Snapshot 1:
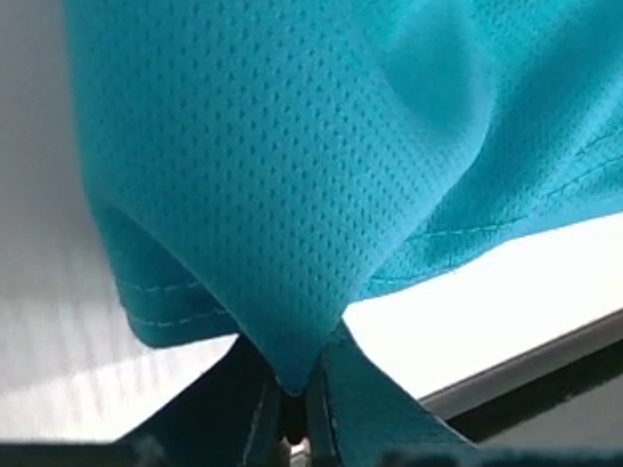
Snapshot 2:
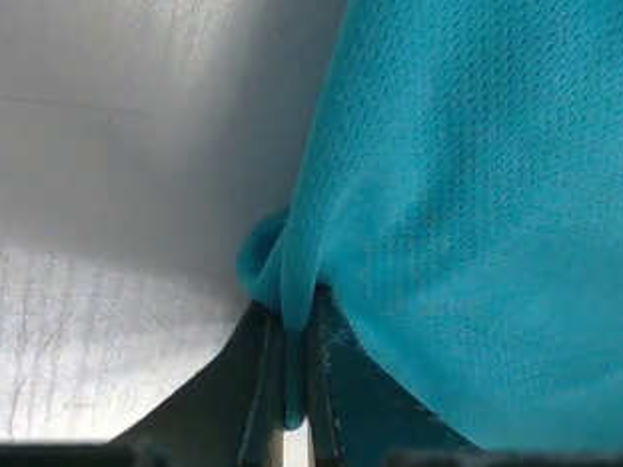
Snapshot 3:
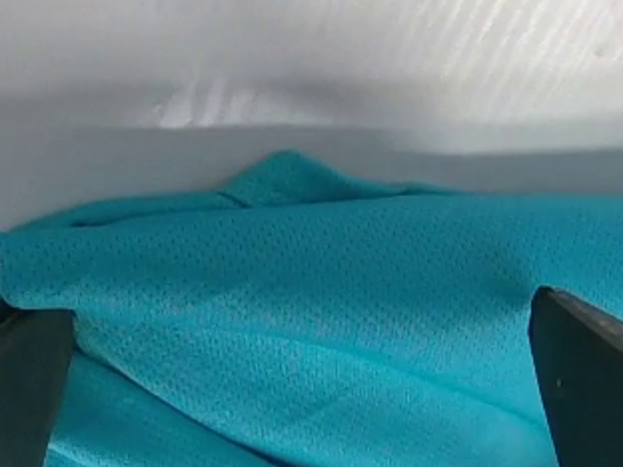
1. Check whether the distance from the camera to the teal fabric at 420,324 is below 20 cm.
Yep.
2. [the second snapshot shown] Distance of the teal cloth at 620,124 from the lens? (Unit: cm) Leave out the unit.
14.3
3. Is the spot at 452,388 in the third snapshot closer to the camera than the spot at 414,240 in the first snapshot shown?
Nope.
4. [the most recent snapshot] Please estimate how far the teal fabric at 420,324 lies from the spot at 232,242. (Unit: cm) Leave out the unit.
3.9
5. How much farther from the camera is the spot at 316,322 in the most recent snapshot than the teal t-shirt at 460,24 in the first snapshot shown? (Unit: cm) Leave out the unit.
2.4
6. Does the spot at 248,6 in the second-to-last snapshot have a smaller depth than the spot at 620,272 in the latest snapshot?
Yep.
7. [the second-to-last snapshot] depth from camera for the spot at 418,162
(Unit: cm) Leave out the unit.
13.4
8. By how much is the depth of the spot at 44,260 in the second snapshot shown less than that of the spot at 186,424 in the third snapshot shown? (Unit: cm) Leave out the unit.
2.7
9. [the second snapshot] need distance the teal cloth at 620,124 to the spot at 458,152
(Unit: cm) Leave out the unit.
3.3
